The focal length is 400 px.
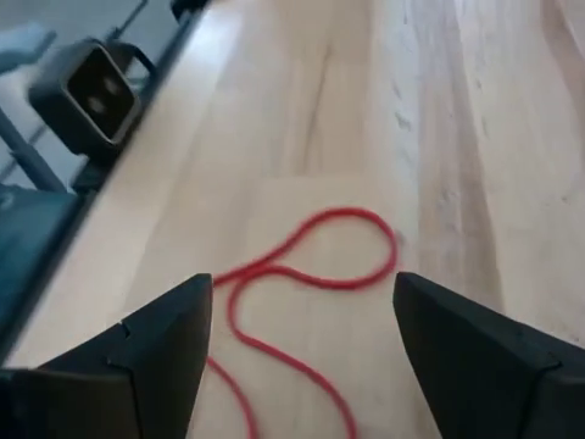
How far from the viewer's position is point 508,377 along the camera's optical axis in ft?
0.215

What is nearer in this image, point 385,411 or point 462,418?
point 462,418

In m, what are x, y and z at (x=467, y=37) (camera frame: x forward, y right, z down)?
(0.218, 0.093, -0.098)

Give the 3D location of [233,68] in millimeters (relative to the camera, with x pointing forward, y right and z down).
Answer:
(259, -39, -99)

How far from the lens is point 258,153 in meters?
0.199

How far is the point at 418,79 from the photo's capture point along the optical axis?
8.09 inches

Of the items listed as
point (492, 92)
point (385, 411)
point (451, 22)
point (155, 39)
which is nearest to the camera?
point (385, 411)

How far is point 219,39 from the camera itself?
29.0 cm

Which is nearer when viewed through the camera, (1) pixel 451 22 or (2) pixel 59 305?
(2) pixel 59 305

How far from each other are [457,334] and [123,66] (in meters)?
0.252

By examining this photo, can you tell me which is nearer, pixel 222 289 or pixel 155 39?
pixel 222 289

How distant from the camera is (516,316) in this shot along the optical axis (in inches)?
4.87

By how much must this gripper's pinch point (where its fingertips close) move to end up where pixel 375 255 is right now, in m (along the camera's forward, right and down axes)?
(0.038, 0.028, -0.006)

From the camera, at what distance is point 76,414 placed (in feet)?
0.139

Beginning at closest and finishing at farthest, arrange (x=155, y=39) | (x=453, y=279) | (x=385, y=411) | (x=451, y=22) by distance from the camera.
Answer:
1. (x=385, y=411)
2. (x=453, y=279)
3. (x=451, y=22)
4. (x=155, y=39)

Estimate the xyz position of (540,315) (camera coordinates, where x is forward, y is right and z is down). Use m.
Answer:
(0.122, 0.074, 0.029)

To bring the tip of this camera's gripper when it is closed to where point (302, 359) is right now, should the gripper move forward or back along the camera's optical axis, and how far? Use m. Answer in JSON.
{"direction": "forward", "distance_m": 0.020}

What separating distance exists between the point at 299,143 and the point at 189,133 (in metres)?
0.069

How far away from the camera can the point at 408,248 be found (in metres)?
0.147

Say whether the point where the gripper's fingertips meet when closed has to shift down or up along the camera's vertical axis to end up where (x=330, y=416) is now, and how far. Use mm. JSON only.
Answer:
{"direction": "down", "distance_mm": 39}

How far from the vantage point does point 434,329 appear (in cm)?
8.7

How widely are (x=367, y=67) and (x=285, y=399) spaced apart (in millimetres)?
178

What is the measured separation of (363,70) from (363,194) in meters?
0.091

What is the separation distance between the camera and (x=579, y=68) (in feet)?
0.603

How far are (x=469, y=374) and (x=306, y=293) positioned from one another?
0.074 metres

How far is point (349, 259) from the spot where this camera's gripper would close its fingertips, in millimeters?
44

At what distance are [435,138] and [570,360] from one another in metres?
0.129
